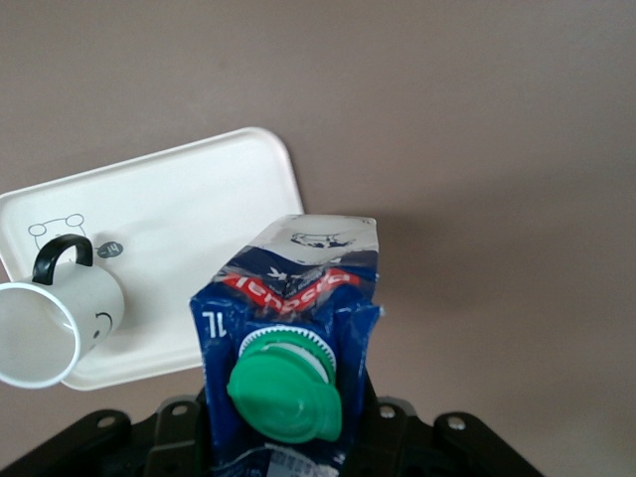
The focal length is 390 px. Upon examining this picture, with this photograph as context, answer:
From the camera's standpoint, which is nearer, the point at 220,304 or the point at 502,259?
the point at 220,304

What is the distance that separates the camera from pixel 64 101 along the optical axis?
358mm

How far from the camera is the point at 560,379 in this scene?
408 mm

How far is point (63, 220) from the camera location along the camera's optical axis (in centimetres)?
37.5

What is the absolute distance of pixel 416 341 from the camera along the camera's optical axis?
0.40m

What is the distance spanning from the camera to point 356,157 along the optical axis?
0.36 meters

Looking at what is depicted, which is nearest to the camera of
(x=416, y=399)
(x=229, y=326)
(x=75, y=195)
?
(x=229, y=326)

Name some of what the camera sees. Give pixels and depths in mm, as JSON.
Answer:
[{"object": "milk", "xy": [289, 339], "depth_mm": 107}]

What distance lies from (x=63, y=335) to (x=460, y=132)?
1.360ft

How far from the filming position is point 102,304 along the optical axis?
344mm

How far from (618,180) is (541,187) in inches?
2.88

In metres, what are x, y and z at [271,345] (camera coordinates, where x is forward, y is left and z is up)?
(0.107, 0.014, -0.029)

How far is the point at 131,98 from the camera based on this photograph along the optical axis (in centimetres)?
35.6

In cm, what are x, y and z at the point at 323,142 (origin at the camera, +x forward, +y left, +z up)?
(36.2, -0.3, 9.2)

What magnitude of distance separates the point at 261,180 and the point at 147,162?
4.38 inches

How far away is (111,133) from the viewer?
1.192ft

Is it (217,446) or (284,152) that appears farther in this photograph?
(284,152)

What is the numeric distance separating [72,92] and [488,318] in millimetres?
463
